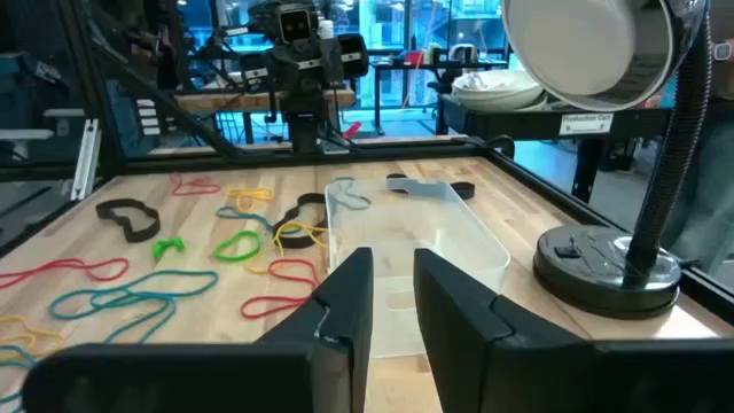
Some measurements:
Q: Compared with the spot now at the image centre, does the black round-based stand at (x=582, y=270) slip out of the picture earlier or later when the camera turns right?
A: later
Q: If a hook dragged the lamp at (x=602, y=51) horizontally until it lined up with the picture's centre, would it move left or right?
A: left
Q: A vertical line starts at the photo's centre and slides sideways. To cross the lamp before reaching a side edge, which way should it slide, left or right?
A: right
